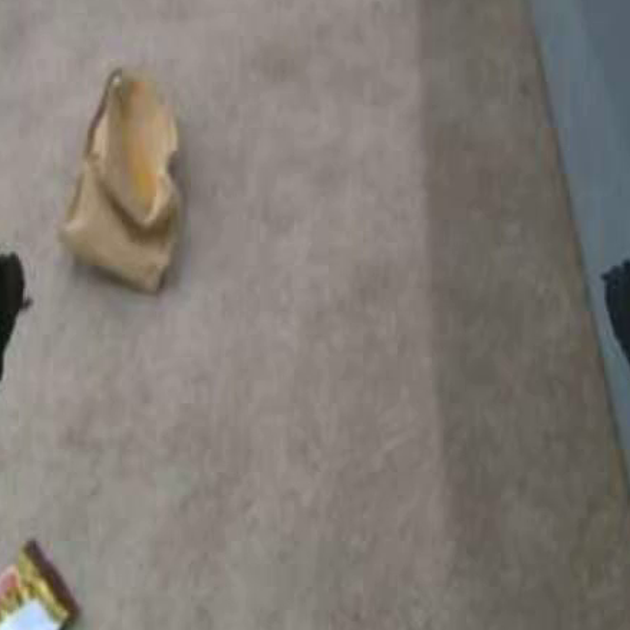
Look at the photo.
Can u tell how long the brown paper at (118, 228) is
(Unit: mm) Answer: ~151 millimetres.
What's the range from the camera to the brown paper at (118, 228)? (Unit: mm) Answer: ~509 millimetres.
